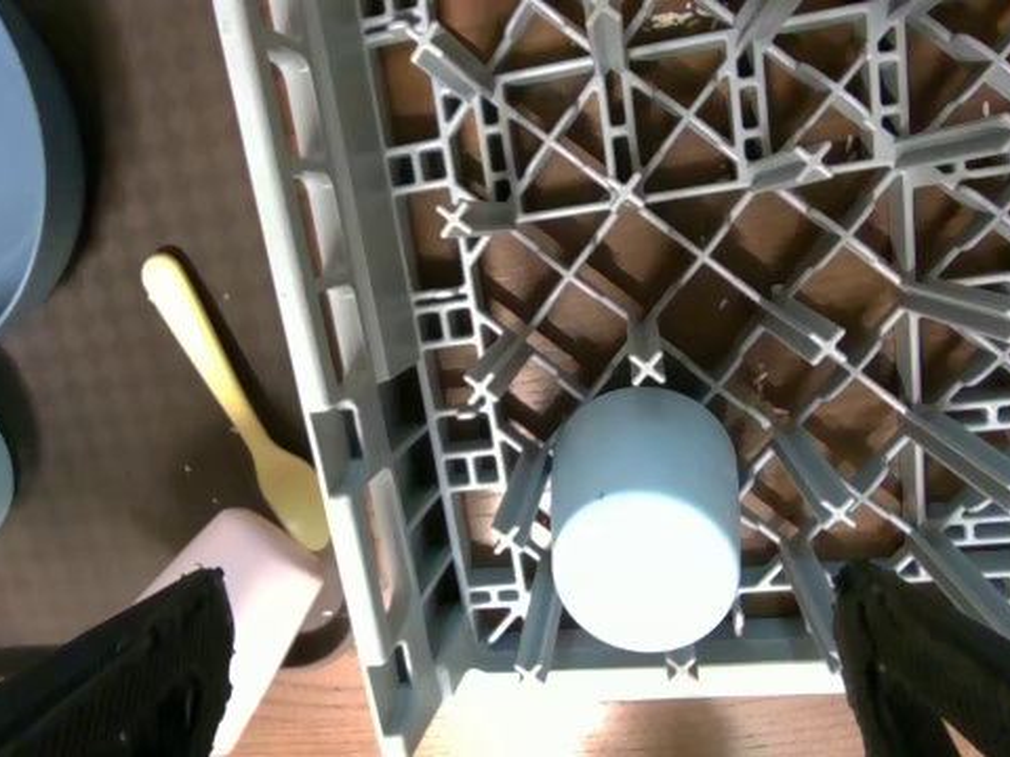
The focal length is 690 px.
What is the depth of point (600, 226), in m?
0.280
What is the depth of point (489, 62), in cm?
27.3
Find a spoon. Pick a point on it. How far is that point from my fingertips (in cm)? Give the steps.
Where the fingertips would meet: at (518, 626), depth ≈ 9.5 cm
Spoon: at (289, 486), depth ≈ 33.4 cm
Forward = object depth - fingertip depth = 33.4 - 9.5 = 23.9 cm
Right of the fingertips ≈ -11.3 cm
Down from the fingertips ≈ 2.0 cm
Total distance = √(forward² + right² + down²) = √(23.9² + (-11.3)² + 2.0²) = 26.5 cm
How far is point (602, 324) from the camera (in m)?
0.299
